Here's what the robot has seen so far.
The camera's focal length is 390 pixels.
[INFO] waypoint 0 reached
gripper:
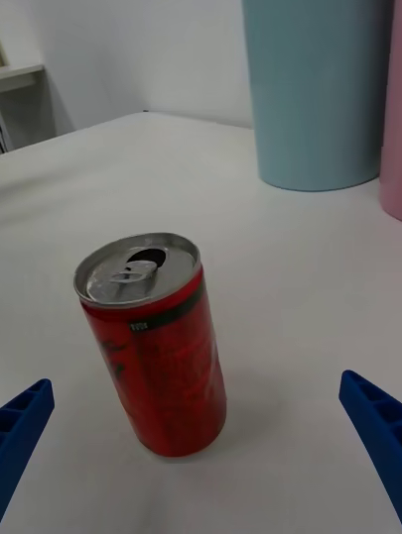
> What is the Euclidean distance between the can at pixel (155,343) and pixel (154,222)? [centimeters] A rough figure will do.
Approximately 30 cm.
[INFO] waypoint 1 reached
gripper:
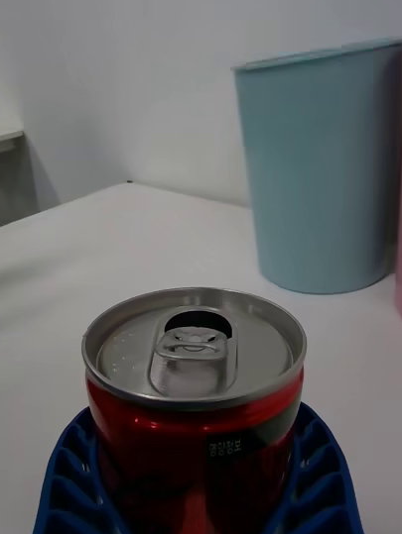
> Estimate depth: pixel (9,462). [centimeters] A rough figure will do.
Approximately 28 cm.
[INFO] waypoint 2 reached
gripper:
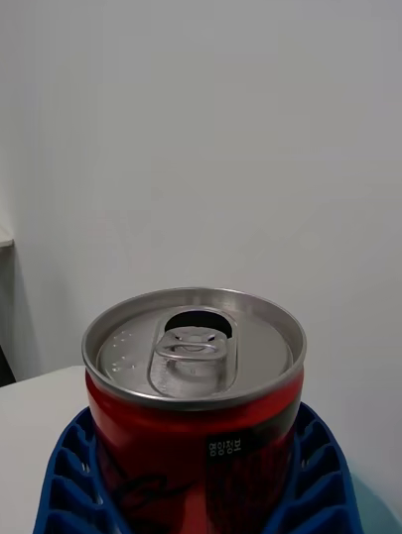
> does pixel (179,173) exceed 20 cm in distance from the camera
Yes.
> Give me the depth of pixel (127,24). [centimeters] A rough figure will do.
Approximately 50 cm.
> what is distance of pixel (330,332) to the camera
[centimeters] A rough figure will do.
Approximately 31 cm.
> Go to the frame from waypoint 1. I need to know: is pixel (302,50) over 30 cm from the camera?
Yes.
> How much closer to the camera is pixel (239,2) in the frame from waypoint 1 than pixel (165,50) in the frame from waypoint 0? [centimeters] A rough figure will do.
29 cm.
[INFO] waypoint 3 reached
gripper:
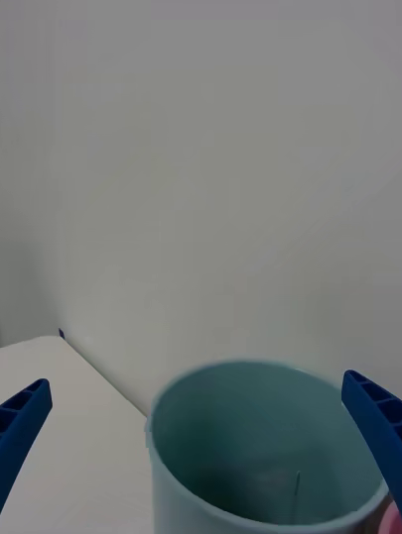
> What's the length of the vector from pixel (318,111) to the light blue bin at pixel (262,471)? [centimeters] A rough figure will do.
Approximately 32 cm.
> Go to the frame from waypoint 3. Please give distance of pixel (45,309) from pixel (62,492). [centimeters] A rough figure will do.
Approximately 51 cm.
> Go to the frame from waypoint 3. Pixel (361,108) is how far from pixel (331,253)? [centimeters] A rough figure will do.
Approximately 11 cm.
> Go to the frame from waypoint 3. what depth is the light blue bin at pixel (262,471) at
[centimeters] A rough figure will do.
Approximately 37 cm.
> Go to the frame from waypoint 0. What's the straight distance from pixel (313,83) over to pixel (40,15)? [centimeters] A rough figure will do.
Approximately 131 cm.
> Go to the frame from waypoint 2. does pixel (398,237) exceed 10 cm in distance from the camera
Yes.
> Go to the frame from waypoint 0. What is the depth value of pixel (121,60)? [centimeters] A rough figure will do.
Approximately 99 cm.
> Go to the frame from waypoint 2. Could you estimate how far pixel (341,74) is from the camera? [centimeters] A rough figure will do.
Approximately 27 cm.
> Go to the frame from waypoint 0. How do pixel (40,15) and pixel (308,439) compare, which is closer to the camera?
Pixel (308,439).
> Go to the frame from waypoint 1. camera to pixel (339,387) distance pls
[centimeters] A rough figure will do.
Approximately 30 cm.
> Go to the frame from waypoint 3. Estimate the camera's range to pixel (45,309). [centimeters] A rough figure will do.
Approximately 89 cm.
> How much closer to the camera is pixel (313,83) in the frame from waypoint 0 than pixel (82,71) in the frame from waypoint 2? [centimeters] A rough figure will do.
27 cm.
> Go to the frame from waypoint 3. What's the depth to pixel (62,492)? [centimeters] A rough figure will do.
Approximately 46 cm.
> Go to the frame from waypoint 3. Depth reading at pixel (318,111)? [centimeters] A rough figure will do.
Approximately 31 cm.
